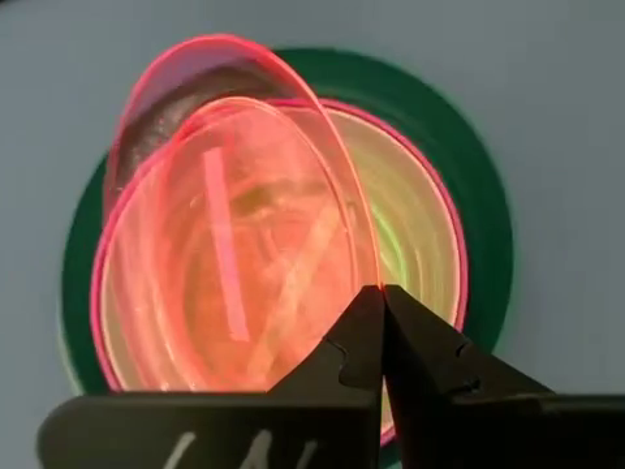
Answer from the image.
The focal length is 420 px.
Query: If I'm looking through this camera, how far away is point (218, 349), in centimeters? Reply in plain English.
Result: Point (218, 349) lies at roughly 19.4 centimeters from the camera.
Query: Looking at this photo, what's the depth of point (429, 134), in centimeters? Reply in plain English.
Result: From the lens, point (429, 134) is about 22.2 centimeters away.
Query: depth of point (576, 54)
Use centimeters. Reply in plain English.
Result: The z-distance from the camera to point (576, 54) is 25.7 centimeters.
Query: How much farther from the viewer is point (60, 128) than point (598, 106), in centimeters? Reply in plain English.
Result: Relative to point (598, 106), point (60, 128) is further back by 9.8 centimeters.
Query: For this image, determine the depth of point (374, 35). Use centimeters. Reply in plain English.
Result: The camera is separated from point (374, 35) by 29.9 centimeters.
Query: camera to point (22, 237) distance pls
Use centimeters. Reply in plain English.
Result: In this image, the depth of point (22, 237) is roughly 31.5 centimeters.
